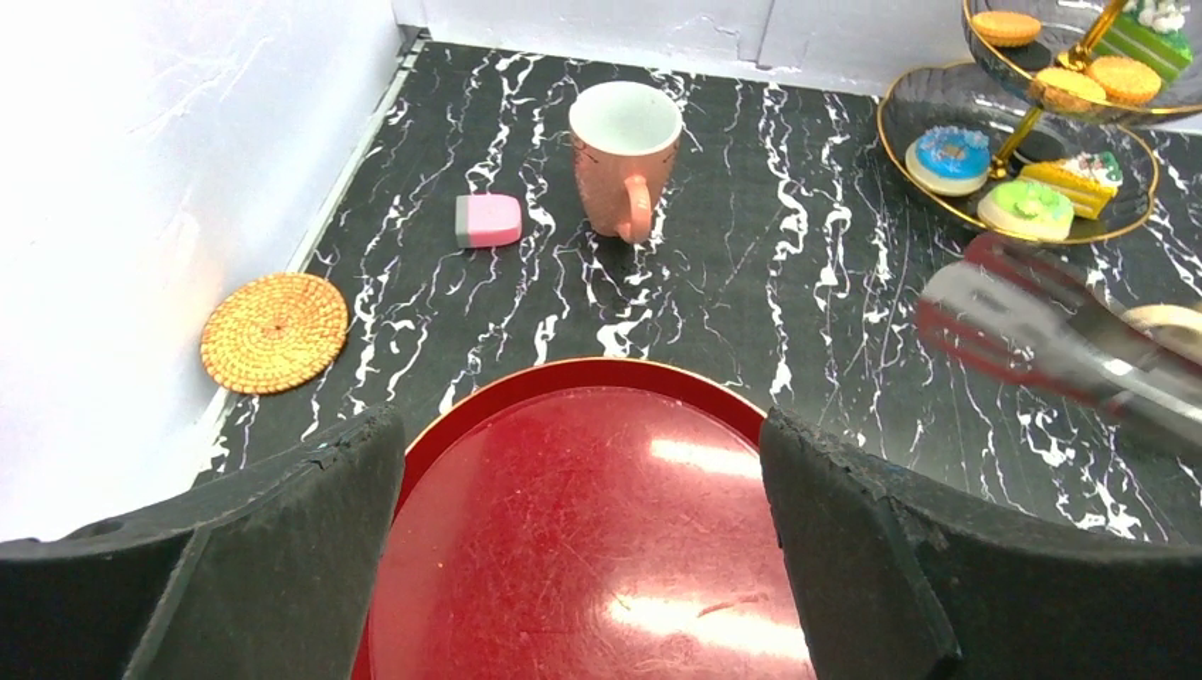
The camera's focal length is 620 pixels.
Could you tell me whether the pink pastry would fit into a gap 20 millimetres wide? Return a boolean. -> false
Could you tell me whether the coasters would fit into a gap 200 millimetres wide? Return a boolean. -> true
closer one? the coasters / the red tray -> the red tray
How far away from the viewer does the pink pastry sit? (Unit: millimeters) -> 496 millimetres
